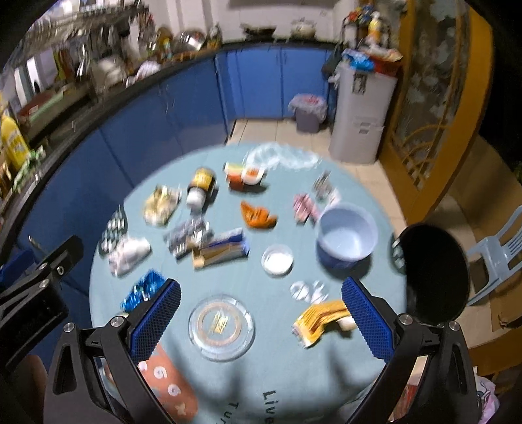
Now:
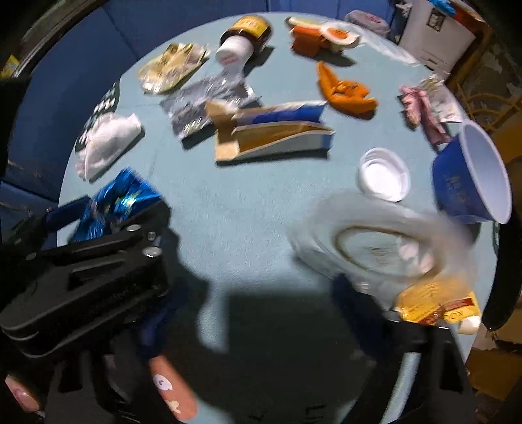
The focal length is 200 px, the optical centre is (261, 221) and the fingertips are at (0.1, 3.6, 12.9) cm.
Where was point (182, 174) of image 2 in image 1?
[178, 275]
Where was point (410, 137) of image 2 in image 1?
[300, 230]
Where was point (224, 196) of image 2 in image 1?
[200, 284]
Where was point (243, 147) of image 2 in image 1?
[206, 260]
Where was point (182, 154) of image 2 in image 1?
[176, 265]
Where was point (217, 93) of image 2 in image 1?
[190, 232]
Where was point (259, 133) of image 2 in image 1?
[212, 251]
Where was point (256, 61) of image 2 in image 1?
[209, 201]
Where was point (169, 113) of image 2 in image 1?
[166, 242]
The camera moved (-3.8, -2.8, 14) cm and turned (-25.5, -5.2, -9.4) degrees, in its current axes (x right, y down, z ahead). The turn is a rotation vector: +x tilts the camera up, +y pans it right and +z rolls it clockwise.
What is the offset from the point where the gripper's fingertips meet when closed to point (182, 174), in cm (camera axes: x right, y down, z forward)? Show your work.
Match in image 1: (178, 275)
Lens distortion: too large to triangulate
Depth ≈ 13.1 cm
Right of the camera ≈ -5.6 cm
Down from the camera ≈ -3.3 cm
From the fingertips = (right, down, depth) - fingertips = (-5.6, -3.3, 13.1) - (0.1, 3.6, 12.9) = (-5.7, -6.9, 0.2) cm
Is that point where the fingertips would close? no
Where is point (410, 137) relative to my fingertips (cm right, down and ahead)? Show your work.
Match in image 1: (300, 230)
Lens distortion: too large to triangulate
Depth ≈ 12.5 cm
Right of the camera ≈ 12.8 cm
Down from the camera ≈ -7.2 cm
From the fingertips = (right, down, depth) - fingertips = (12.8, -7.2, 12.5) - (0.1, 3.6, 12.9) = (12.7, -10.8, -0.4) cm
Is that point where the fingertips would close? no
